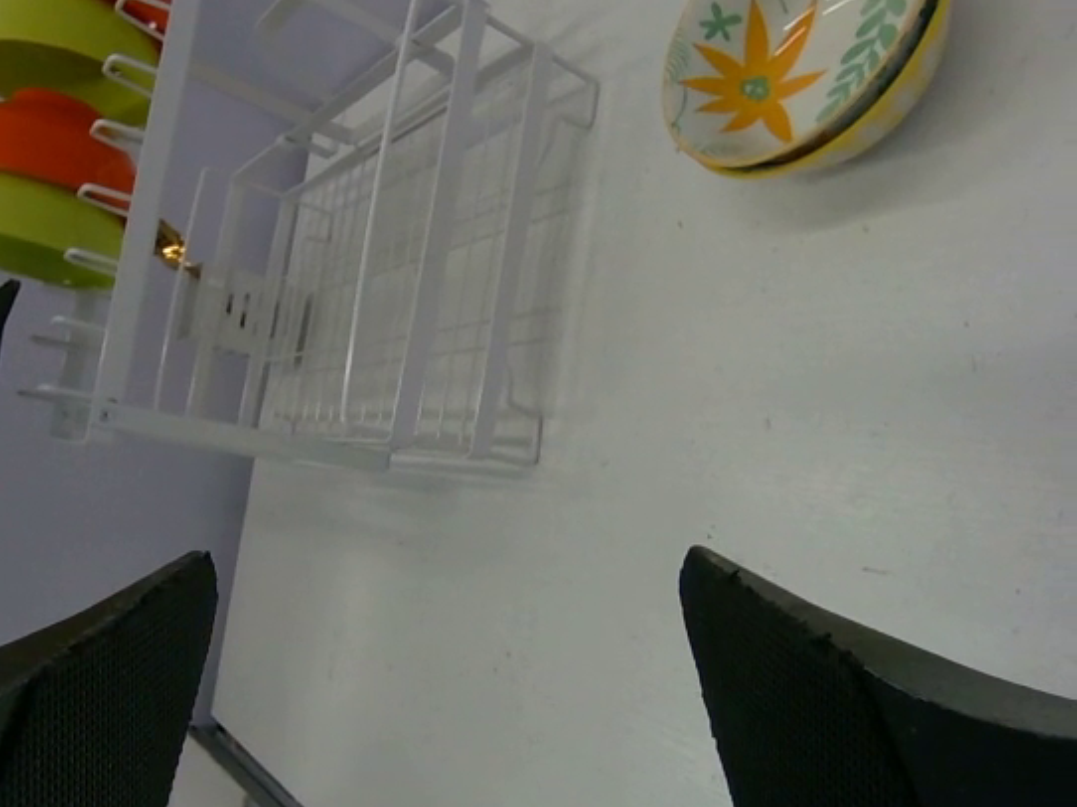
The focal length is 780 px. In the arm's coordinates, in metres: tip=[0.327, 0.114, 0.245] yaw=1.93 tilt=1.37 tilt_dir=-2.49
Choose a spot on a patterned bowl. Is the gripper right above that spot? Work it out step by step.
Patterned bowl: at (783, 44)
Going straight down, the gripper lands at: (984, 625)
Gap right in the picture: about -0.018 m
Gap up in the picture: about 0.262 m
Picture right, in the arm's axes = (cos(yaw), sin(yaw)) = (cos(1.93), sin(1.93)) = (-0.352, 0.936)
Picture up, in the arm's axes = (-sin(yaw), cos(yaw)) = (-0.936, -0.352)
Move = gap right * picture right + gap up * picture up = -0.018 * (-0.352, 0.936) + 0.262 * (-0.936, -0.352) = (-0.239, -0.109) m
New position = tip + move = (0.327, 0.114) + (-0.239, -0.109) = (0.088, 0.005) m
Distance to move = sqrt((-0.239)^2 + (-0.109)^2) = 0.263 m
Lined up (within 0.02 m)? 0.263 >= 0.02, so no
